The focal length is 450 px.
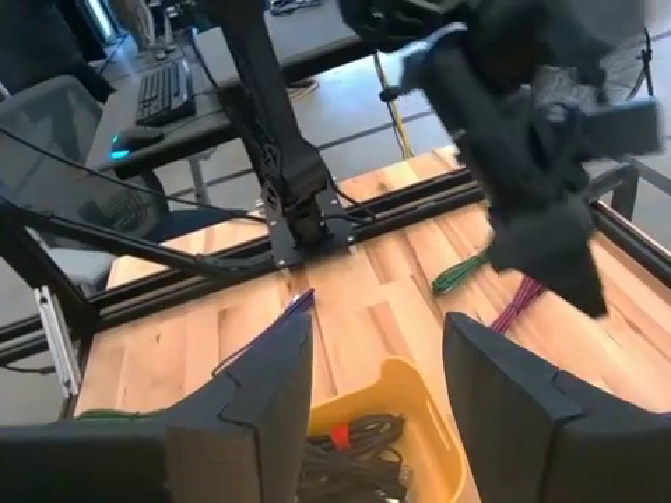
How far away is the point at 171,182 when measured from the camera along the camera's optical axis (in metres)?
1.820

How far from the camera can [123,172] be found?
1020 mm

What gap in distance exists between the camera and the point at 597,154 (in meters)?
0.281

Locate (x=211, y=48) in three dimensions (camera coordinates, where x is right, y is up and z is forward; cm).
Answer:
(-32.5, 53.3, 118.8)

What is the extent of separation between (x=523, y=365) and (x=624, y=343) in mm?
473

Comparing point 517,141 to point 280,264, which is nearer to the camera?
point 517,141

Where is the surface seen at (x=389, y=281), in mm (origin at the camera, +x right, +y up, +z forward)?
(72, -41, 612)

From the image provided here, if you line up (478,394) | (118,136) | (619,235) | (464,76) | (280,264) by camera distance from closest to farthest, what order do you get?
(478,394) → (464,76) → (619,235) → (280,264) → (118,136)

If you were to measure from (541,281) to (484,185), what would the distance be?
0.242 feet

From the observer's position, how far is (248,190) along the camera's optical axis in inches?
95.59

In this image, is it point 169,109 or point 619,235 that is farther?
point 169,109

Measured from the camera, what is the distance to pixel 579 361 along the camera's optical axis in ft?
1.503

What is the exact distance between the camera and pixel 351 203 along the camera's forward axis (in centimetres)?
75.0

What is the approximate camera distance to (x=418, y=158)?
829 mm

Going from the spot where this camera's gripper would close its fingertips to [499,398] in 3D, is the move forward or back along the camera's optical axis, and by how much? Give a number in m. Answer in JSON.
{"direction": "back", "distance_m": 0.032}

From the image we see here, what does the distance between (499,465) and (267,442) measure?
1.68 inches

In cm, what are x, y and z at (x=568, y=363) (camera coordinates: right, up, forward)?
(23.8, -11.5, 45.8)

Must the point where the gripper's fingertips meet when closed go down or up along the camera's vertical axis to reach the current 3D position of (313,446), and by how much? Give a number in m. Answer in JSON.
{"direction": "down", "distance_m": 0.156}

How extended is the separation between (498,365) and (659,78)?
312.1cm

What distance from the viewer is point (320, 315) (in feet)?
1.951

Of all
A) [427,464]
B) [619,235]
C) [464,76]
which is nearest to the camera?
[464,76]

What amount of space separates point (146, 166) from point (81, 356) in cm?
52.4

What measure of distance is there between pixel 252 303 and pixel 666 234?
167.7 cm

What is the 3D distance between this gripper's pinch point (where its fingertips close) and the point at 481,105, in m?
0.216

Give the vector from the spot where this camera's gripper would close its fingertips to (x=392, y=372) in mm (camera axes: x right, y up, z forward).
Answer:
(42, -95, 317)

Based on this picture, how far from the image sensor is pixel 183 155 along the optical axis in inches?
41.38

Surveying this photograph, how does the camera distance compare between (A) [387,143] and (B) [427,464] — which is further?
(A) [387,143]
